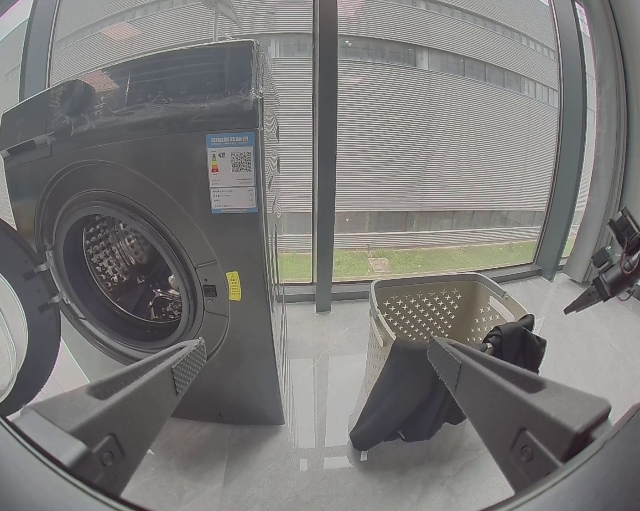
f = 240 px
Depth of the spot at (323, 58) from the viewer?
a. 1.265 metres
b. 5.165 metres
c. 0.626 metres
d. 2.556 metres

c.

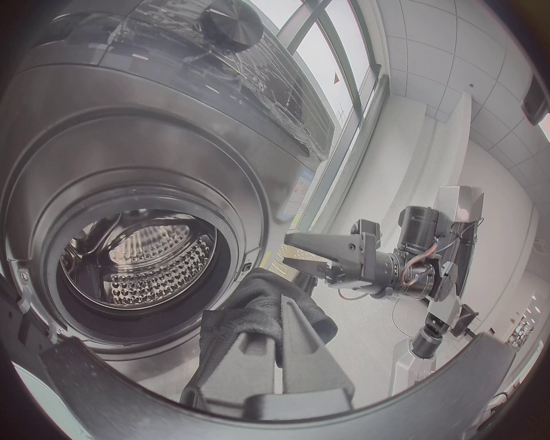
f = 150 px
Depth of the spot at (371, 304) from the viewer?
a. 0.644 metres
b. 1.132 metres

b.

